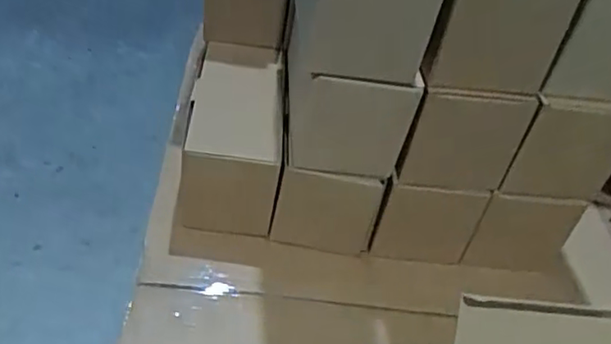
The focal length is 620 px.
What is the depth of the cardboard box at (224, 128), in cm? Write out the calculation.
Edges: (245, 46), (223, 233)
Actual size ≈ 20.5 cm
Size in pixels = √((245 − 223)² + (233 − 46)²) = 188 px
Depth = focal length × actual size ÷ size in pixels = 620 × 20.5 ÷ 188 = 67.6 cm
